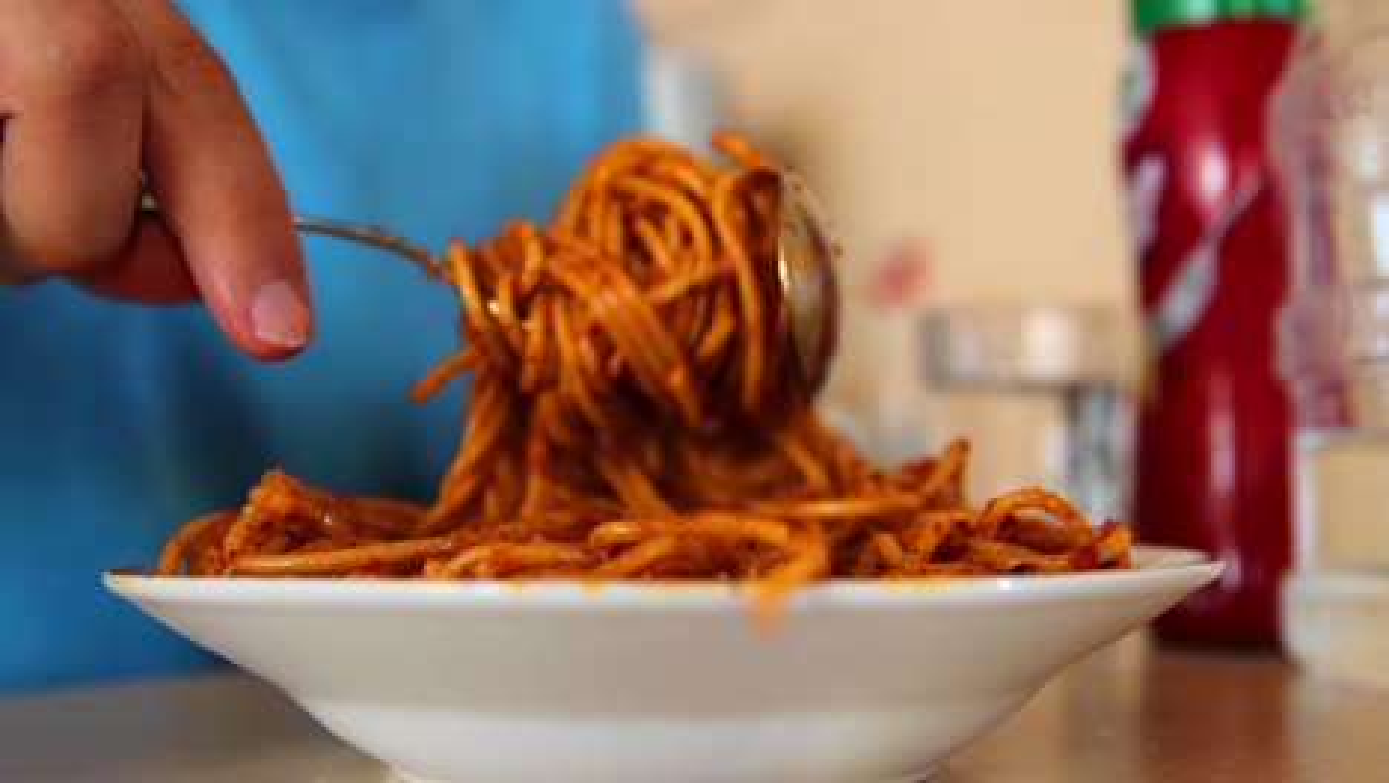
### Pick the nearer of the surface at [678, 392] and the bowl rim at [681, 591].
bowl rim at [681, 591]

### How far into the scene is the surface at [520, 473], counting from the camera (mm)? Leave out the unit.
725

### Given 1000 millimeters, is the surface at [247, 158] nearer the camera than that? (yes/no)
Yes

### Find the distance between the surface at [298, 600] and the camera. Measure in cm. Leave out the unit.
52.1

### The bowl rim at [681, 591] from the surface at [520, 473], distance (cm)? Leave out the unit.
23.0

